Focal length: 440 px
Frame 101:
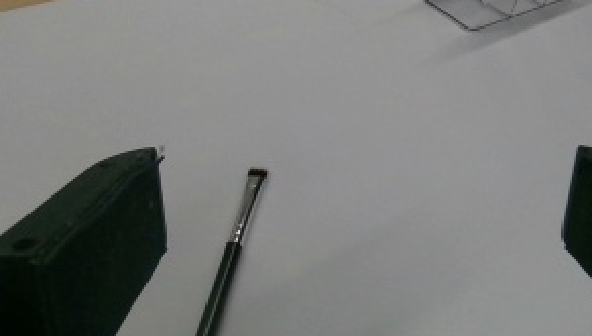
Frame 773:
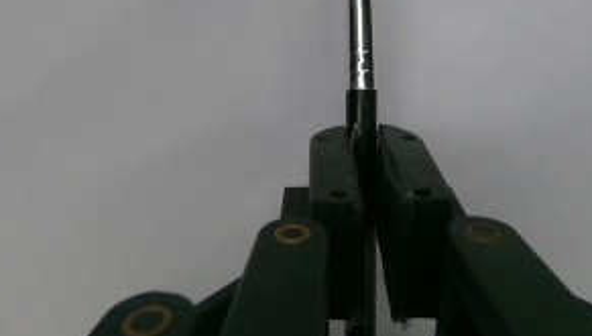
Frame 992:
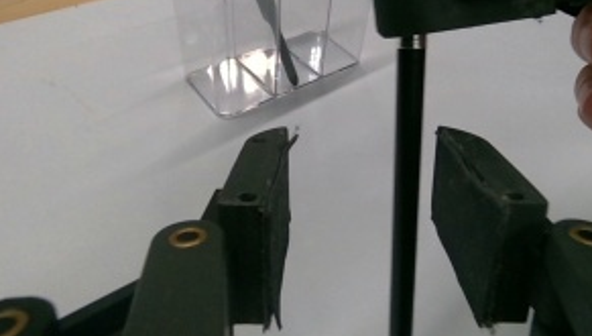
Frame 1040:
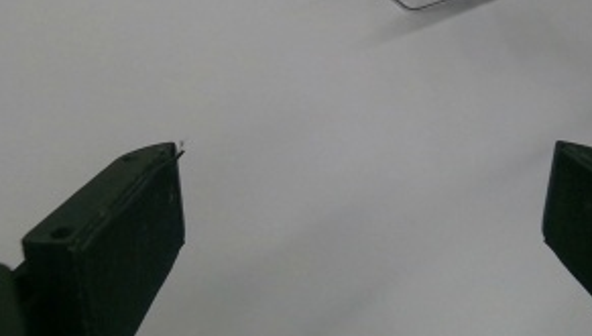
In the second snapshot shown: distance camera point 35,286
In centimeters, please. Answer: 13.5 cm
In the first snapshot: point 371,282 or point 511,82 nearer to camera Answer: point 371,282
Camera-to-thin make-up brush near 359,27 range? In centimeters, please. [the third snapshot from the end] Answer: 9.1 cm
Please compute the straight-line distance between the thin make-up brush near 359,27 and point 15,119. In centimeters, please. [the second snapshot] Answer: 11.1 cm
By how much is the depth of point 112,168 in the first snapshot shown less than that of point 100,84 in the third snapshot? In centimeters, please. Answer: 23.0 cm
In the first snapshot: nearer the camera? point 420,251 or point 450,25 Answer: point 420,251
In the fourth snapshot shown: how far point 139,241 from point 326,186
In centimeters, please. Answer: 14.6 cm
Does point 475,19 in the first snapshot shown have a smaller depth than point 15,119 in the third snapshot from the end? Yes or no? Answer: no
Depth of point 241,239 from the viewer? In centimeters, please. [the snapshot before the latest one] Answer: 7.8 cm
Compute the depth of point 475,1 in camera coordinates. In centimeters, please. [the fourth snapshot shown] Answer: 33.2 cm
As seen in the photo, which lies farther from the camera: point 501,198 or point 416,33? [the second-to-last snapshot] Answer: point 416,33
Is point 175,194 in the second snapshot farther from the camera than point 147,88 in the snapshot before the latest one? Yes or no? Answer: no
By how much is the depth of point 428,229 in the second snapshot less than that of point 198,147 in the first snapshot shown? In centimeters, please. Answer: 17.7 cm
